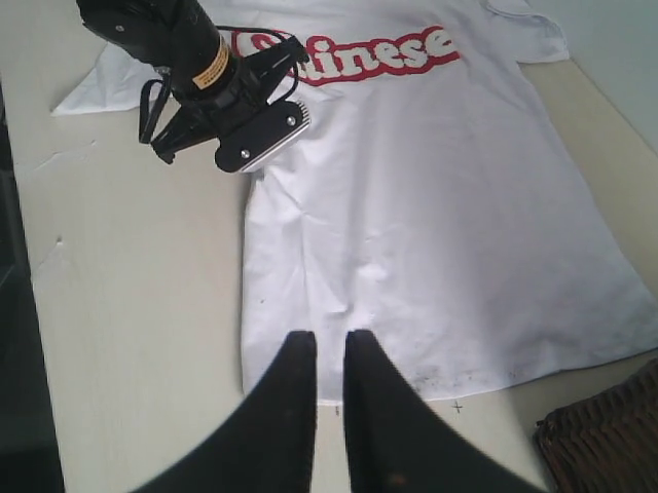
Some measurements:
### fingers to the whole shirt seen at x=411, y=205 how far
Give it in mm. Roughly is fine. Tell me briefly.
About 408mm from the whole shirt seen at x=411, y=205.

